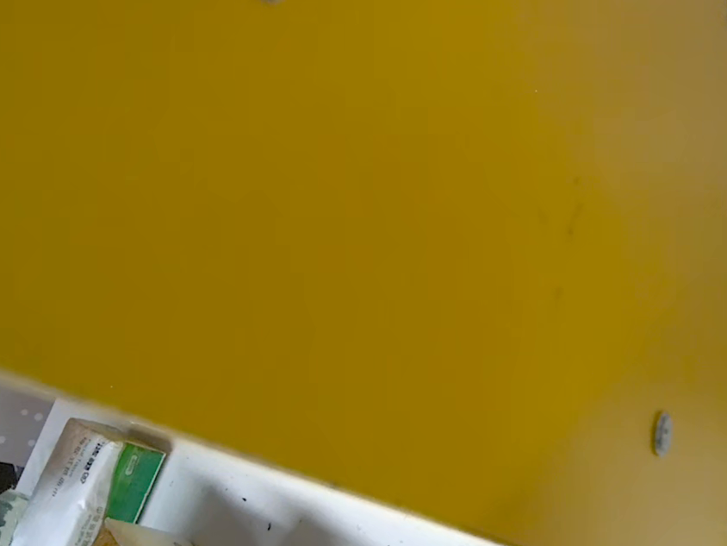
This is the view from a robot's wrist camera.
The z-distance from the camera to the spot at column 456, row 503 is 7 cm.
The spot at column 493, row 493 sits 8 cm from the camera.
The camera sees the spot at column 375, row 115 at a depth of 6 cm.
Looking at the spot at column 167, row 492 and the spot at column 542, row 121, the camera sits closer to the spot at column 542, row 121.
The segment joining the spot at column 493, row 493 and the spot at column 542, row 121 has a length of 5 cm.
The direct distance between the spot at column 392, row 153 and the spot at column 400, row 351 works out to 2 cm.
The camera sees the spot at column 392, row 153 at a depth of 6 cm.
The depth at the spot at column 400, row 351 is 6 cm.
